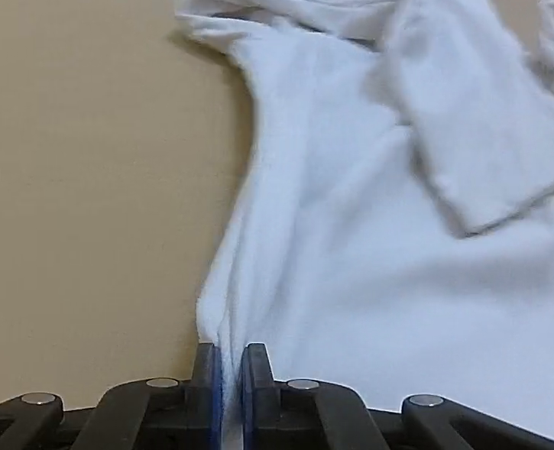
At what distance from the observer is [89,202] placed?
352 mm

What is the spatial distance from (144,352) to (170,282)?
48 mm

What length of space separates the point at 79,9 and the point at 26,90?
5.51 inches

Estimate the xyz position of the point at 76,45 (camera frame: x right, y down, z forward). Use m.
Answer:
(-0.175, -0.159, 0.464)

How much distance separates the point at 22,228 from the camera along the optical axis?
12.99 inches

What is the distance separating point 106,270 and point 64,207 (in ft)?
0.190

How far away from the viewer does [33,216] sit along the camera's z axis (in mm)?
337

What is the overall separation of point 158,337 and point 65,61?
27.4 cm

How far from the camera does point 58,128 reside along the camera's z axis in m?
0.392

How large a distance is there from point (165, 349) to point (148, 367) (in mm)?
14

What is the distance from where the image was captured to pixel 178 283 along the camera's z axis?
1.068ft

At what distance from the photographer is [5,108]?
39.9cm

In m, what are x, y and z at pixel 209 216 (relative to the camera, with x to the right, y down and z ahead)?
(-0.043, -0.005, 0.363)

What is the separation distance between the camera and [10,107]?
1.312 feet

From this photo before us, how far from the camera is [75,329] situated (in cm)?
29.3

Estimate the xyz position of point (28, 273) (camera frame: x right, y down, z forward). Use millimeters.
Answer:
(-144, 29, 310)

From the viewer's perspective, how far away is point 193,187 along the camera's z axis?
0.377 meters
